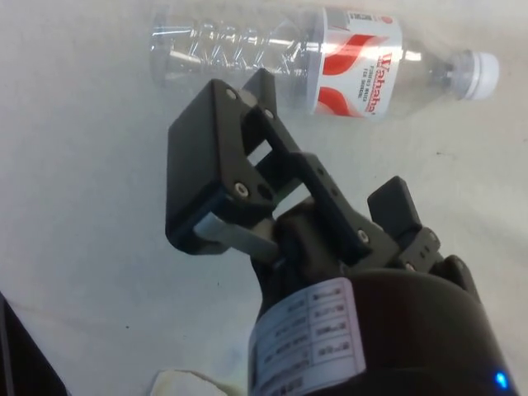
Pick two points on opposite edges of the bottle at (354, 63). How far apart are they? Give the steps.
True span ≈ 22.4 cm
Opposite edges: (151, 46), (498, 75)
Apparent span = √((498 − 151)² + (75 − 46)²) = 348 px
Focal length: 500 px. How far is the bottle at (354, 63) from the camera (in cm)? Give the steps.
Distance = focal length × true span / apparent span = 500 × 22.4 / 348 = 32.2 cm
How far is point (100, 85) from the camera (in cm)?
38.8
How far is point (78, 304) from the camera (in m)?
0.554
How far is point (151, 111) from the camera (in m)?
0.401
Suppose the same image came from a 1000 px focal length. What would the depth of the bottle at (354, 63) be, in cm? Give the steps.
Distance = focal length × true span / apparent span = 1000 × 22.4 / 348 = 64.4 cm
